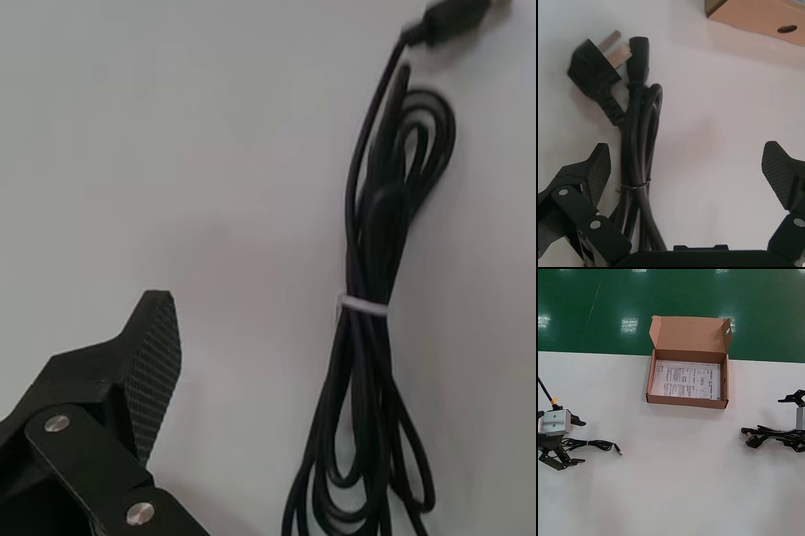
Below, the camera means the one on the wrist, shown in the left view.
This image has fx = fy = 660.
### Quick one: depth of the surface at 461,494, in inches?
6.7

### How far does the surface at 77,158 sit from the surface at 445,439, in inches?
5.5

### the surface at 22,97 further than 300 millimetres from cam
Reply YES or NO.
NO.

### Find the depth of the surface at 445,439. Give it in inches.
6.8

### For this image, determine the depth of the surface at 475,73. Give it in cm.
17.9

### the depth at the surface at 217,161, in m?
0.199

